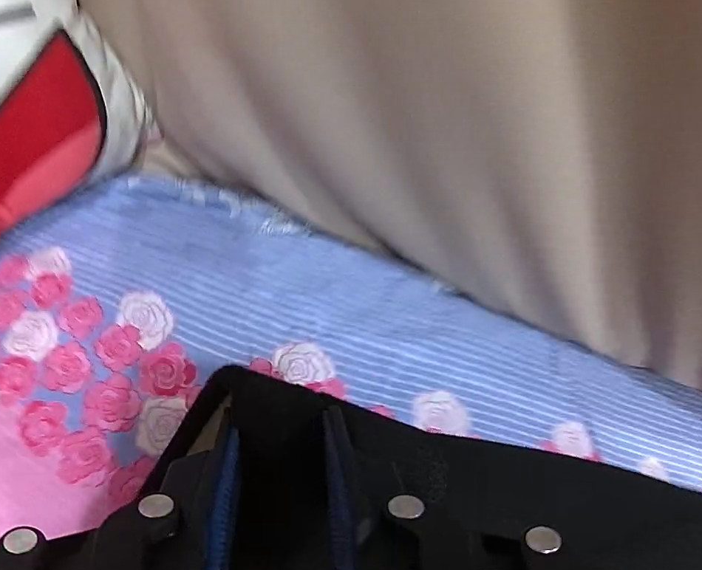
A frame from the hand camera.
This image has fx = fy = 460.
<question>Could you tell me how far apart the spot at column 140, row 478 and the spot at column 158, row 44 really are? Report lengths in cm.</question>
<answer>About 26.0cm</answer>
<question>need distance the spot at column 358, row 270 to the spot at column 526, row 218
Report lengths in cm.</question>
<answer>About 13.3cm</answer>
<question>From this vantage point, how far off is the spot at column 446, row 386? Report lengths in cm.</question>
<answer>About 28.9cm</answer>
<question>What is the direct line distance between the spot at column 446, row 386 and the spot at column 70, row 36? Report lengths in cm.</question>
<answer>About 33.3cm</answer>
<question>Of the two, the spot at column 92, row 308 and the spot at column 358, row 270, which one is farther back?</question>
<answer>The spot at column 358, row 270</answer>
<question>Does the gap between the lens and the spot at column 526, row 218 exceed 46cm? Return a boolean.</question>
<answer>False</answer>
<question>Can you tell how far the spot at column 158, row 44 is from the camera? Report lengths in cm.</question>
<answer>About 24.2cm</answer>
